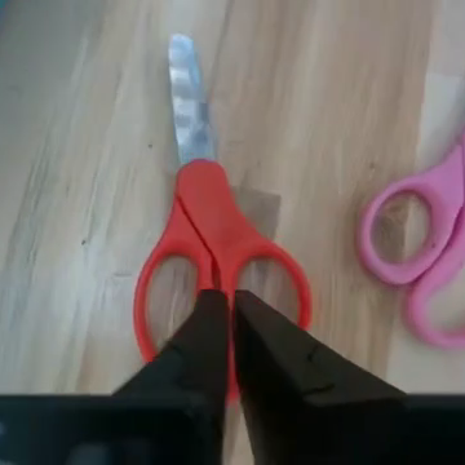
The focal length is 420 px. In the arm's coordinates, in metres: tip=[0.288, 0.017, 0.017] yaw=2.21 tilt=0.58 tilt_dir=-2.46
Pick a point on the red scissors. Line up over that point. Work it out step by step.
Red scissors: pixel (220, 226)
Where the gripper would land: (230, 315)
Error right in the picture ~ -0.003 m
Error up in the picture ~ 0.027 m
Picture right, in the arm's axes = (cos(yaw), sin(yaw)) = (cos(2.21), sin(2.21)) = (-0.597, 0.803)
Picture up, in the arm's axes = (-sin(yaw), cos(yaw)) = (-0.803, -0.597)
Move = error right * picture right + error up * picture up = -0.003 * (-0.597, 0.803) + 0.027 * (-0.803, -0.597) = (-0.020, -0.019) m
Goal = tip + move = (0.288, 0.017) + (-0.020, -0.019) = (0.268, -0.002) m
Distance to move = sqrt((-0.020)**2 + (-0.019)**2) = 0.028 m
Lined up before moving (within 0.02 m)? 0.028 >= 0.02, so no
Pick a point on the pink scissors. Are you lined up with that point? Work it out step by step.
Pink scissors: pixel (452, 246)
Where the gripper would land: (230, 315)
Error right in the picture ~ 0.074 m
Error up in the picture ~ 0.021 m
Picture right, in the arm's axes = (cos(yaw), sin(yaw)) = (cos(2.21), sin(2.21)) = (-0.597, 0.803)
Picture up, in the arm's axes = (-sin(yaw), cos(yaw)) = (-0.803, -0.597)
Move = error right * picture right + error up * picture up = 0.074 * (-0.597, 0.803) + 0.021 * (-0.803, -0.597) = (-0.061, 0.047) m
Goal = tip + move = (0.288, 0.017) + (-0.061, 0.047) = (0.227, 0.064) m
Distance to move = sqrt((-0.061)**2 + 0.047**2) = 0.077 m
Lined up (within 0.02 m)? 0.077 >= 0.02, so no
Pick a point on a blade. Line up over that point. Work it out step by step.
Blade: pixel (189, 103)
Where the gripper would land: (230, 315)
Error right in the picture ~ -0.013 m
Error up in the picture ~ 0.071 m
Picture right, in the arm's axes = (cos(yaw), sin(yaw)) = (cos(2.21), sin(2.21)) = (-0.597, 0.803)
Picture up, in the arm's axes = (-sin(yaw), cos(yaw)) = (-0.803, -0.597)
Move = error right * picture right + error up * picture up = -0.013 * (-0.597, 0.803) + 0.071 * (-0.803, -0.597) = (-0.049, -0.053) m
Goal = tip + move = (0.288, 0.017) + (-0.049, -0.053) = (0.239, -0.036) m
Distance to move = sqrt((-0.049)**2 + (-0.053)**2) = 0.072 m
Lined up before moving (within 0.02 m)? 0.072 >= 0.02, so no
